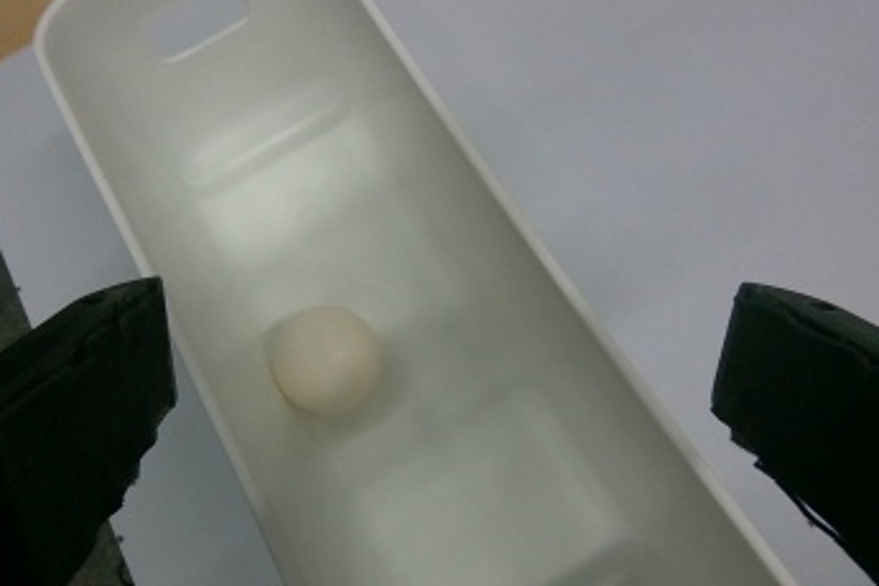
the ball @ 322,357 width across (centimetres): 4.4
